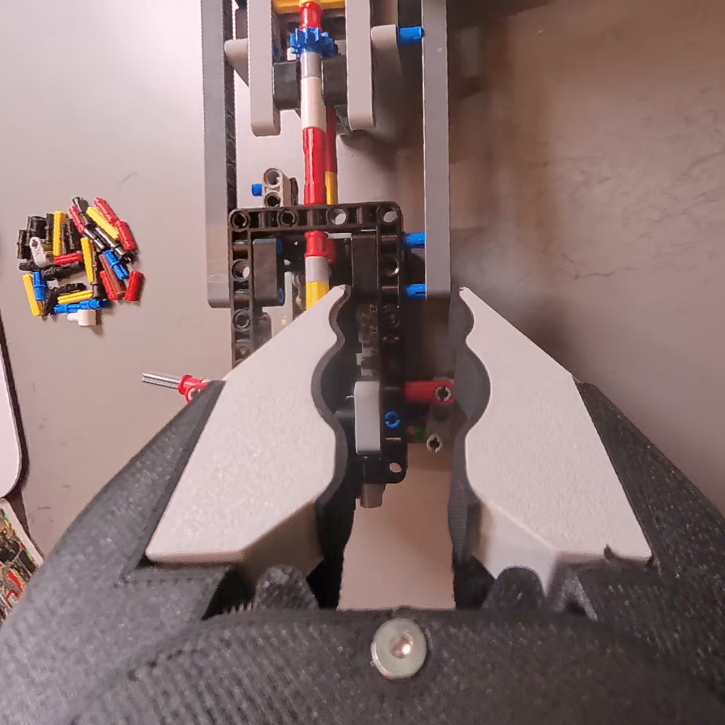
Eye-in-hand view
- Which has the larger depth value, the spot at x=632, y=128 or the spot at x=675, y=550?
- The spot at x=632, y=128
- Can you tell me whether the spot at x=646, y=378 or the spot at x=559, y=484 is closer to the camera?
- The spot at x=559, y=484
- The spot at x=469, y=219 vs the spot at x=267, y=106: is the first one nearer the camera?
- No
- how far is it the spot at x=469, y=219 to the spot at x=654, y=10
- 9.1 centimetres
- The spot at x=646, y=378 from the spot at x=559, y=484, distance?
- 11.3 centimetres
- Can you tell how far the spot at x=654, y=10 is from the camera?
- 14.0 centimetres
